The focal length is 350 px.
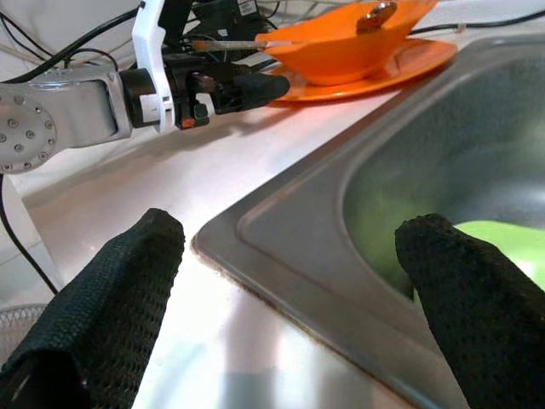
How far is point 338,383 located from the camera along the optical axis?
116 mm

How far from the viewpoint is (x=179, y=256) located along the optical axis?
0.10 m

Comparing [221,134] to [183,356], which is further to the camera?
[221,134]

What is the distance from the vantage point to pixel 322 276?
153mm

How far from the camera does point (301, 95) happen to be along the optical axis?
0.37 m

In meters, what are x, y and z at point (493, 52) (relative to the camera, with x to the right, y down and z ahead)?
(0.235, -0.158, 0.360)

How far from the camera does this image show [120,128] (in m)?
0.27

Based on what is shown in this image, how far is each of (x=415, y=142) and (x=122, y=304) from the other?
0.29 metres

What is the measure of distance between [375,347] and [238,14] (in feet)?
2.22

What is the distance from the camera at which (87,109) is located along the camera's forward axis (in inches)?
10.14

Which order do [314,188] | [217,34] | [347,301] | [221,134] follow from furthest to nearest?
[217,34] → [221,134] → [314,188] → [347,301]

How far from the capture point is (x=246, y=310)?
15.2cm

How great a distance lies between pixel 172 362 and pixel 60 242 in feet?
0.55

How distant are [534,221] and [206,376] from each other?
1.292 feet

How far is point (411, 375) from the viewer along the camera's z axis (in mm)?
108

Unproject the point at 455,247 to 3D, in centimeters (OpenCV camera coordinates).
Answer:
(4.1, 1.0, 7.6)

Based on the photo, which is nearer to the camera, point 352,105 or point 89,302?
point 89,302

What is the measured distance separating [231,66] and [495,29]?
1.146ft

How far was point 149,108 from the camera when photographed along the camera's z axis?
0.27 m

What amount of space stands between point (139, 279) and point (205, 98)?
9.73 inches

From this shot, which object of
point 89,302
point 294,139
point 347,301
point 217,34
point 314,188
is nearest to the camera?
point 89,302

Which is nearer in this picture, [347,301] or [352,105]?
[347,301]

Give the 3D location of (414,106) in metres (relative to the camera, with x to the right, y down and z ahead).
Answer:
(0.127, -0.085, 0.302)
